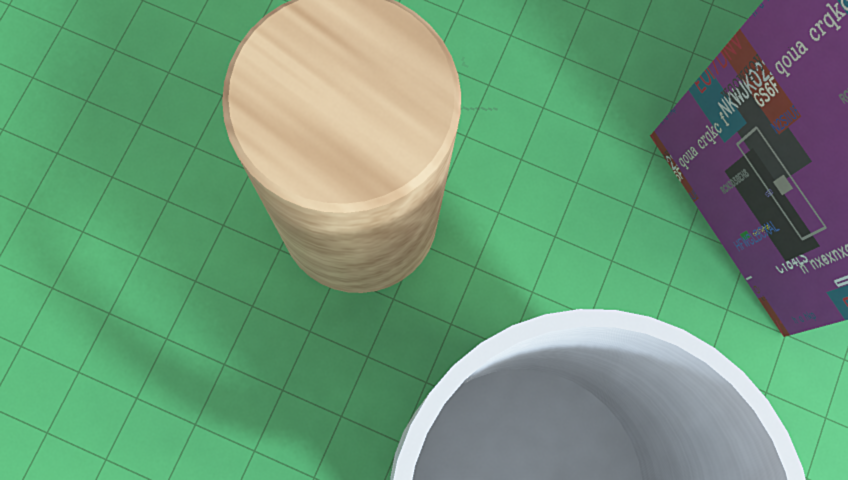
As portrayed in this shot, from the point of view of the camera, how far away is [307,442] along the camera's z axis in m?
0.236

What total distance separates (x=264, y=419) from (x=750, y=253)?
5.43 inches

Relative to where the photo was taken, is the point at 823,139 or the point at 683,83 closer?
the point at 823,139

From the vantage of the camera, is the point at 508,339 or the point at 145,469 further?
the point at 145,469

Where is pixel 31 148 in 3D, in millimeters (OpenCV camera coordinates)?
(-111, -26, 252)

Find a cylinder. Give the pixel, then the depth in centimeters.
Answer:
(346, 134), 16.1 centimeters

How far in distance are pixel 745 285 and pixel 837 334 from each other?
0.093ft

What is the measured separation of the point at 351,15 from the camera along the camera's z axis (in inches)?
6.56

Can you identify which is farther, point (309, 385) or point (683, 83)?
point (683, 83)

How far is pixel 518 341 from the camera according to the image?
5.91 inches

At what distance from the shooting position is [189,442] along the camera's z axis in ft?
0.772

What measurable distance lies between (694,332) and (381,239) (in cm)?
10.7

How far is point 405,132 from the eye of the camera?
0.162 meters

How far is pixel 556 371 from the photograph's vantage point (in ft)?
0.760

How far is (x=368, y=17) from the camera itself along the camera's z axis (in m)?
0.167

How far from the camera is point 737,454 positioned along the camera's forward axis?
16.5cm

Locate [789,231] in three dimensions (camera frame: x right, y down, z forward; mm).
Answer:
(89, -2, 215)

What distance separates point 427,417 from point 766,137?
11.0 cm
